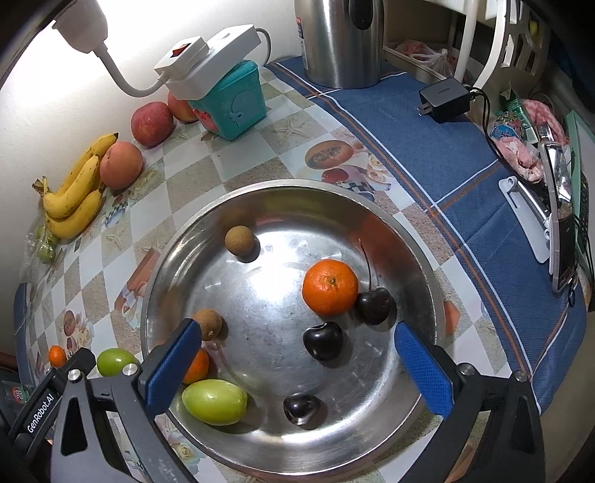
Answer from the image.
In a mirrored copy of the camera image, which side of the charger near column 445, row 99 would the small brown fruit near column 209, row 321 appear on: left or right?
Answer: right
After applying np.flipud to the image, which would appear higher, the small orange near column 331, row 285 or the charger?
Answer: the small orange
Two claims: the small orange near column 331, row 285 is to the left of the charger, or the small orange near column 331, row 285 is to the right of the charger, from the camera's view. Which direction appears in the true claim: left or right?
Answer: left
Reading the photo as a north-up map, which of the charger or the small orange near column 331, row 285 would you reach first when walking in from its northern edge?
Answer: the charger
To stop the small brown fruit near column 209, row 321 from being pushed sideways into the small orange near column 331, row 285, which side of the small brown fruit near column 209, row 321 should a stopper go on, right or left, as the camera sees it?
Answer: right
